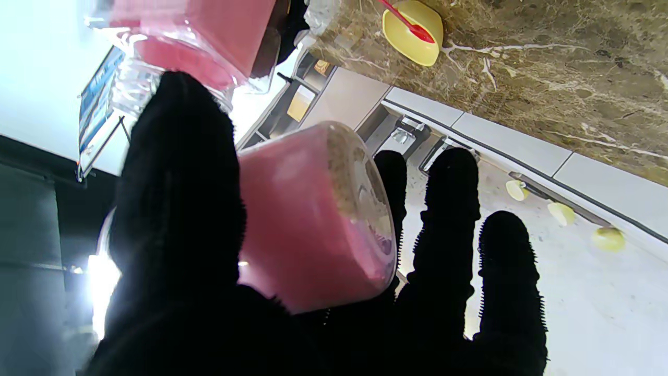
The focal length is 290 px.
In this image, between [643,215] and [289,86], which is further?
[289,86]

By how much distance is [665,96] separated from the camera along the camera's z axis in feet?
0.864

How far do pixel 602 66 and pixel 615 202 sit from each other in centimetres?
33.4

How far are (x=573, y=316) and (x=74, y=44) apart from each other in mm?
3879

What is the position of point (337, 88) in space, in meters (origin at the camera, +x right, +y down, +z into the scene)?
(0.000, -0.328, 0.903)

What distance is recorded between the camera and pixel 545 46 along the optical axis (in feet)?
1.008

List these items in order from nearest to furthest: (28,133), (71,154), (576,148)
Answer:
1. (576,148)
2. (28,133)
3. (71,154)

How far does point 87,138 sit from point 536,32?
294.1 cm

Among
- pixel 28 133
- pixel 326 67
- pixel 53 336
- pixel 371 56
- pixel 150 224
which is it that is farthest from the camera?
pixel 28 133

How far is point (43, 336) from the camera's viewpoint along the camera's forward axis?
2472mm

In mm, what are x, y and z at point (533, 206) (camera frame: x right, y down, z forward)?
(377, 27, 547)

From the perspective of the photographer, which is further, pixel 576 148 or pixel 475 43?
pixel 576 148

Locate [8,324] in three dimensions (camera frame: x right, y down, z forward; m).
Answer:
(-2.749, 1.100, 2.310)

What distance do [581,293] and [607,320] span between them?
0.048 metres

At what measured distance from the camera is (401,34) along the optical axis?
42.0cm

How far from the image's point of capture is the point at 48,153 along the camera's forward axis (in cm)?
372.0

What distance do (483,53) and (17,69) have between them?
13.571 ft

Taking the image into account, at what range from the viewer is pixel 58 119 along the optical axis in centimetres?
332.1

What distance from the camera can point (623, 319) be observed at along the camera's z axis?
16.64 inches

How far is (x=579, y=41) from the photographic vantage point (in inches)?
10.83

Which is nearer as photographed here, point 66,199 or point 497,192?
point 497,192

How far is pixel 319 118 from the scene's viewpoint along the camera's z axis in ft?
2.952

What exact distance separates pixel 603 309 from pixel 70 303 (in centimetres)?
406.1
